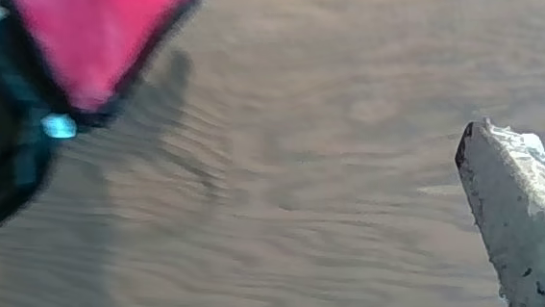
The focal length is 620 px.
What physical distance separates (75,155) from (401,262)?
287 mm

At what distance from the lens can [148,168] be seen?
45.2 cm

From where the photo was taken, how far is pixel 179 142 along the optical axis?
1.478ft

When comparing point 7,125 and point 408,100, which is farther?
point 408,100

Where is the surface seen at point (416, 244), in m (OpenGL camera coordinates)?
(0.117, -0.077, -0.539)

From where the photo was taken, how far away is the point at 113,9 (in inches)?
11.64

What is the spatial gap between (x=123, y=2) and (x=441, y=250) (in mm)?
361

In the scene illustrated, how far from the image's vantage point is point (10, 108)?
0.857 feet

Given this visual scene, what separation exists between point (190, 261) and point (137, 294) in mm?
52

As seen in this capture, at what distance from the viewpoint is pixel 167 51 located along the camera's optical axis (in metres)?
0.421

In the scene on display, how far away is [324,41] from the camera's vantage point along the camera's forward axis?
44.8 centimetres

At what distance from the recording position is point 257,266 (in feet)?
1.677

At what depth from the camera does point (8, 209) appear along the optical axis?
0.913 ft

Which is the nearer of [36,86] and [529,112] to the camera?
[36,86]

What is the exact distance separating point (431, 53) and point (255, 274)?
21.8 cm

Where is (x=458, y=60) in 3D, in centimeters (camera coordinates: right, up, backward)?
(13.2, 6.7, -47.9)

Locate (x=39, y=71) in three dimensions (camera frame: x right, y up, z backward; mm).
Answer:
(-101, 36, -259)

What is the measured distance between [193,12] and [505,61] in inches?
9.24

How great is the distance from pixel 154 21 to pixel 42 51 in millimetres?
83

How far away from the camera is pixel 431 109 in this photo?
490 mm

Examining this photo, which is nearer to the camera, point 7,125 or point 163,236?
point 7,125
